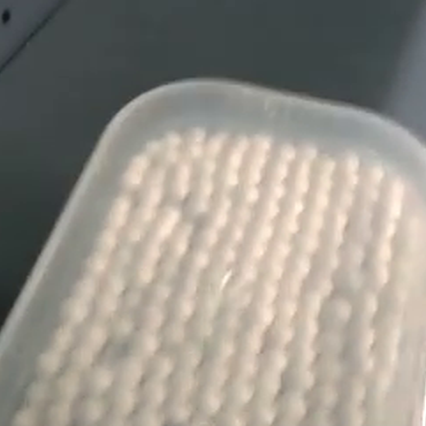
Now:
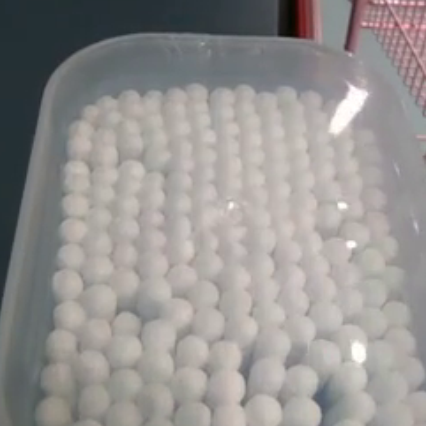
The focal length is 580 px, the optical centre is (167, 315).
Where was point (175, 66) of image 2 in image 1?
moved
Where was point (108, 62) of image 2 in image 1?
moved
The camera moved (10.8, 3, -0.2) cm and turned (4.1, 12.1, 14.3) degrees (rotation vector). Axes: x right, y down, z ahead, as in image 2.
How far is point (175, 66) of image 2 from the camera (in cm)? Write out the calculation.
Same point in image 1: it moved, so can't triangulate
Depth ≈ 12.2 cm
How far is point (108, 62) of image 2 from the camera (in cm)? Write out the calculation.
Same point in image 1: it moved, so can't triangulate
Depth ≈ 12.1 cm
